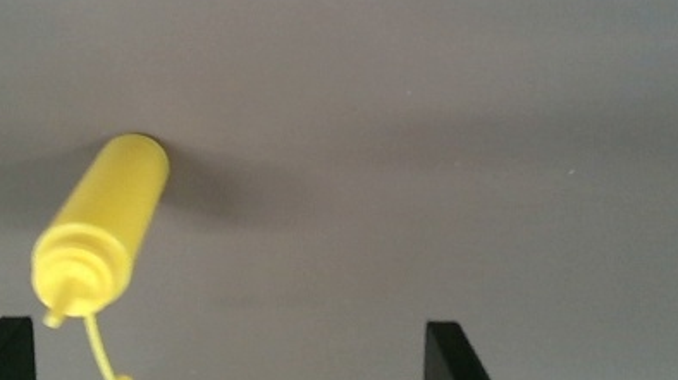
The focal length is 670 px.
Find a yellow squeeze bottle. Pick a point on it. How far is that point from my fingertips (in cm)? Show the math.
Where the fingertips would meet: at (235, 336), depth ≈ 16.4 cm
Yellow squeeze bottle: at (81, 258), depth ≈ 31.2 cm
Forward = object depth − fingertip depth = 31.2 − 16.4 = 14.8 cm
Right of the fingertips ≈ -8.2 cm
Down from the fingertips ≈ 1.8 cm
Distance = √(forward² + right² + down²) = √(14.8² + (-8.2)² + 1.8²) = 17.0 cm
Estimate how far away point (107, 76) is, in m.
0.439
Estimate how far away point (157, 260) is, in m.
0.480
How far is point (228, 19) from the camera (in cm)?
42.8
